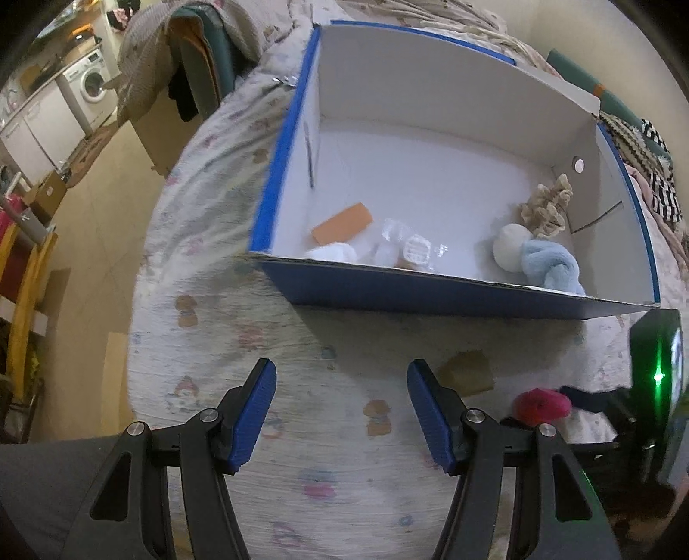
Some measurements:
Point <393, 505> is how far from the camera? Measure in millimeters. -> 147 millimeters.
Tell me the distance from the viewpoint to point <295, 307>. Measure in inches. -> 8.1 inches.
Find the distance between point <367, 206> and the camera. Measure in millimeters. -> 234 millimeters.
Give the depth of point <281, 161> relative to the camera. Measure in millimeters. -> 112 millimeters.
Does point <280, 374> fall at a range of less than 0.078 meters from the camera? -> No.
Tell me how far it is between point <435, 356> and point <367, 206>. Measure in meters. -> 0.144 meters.
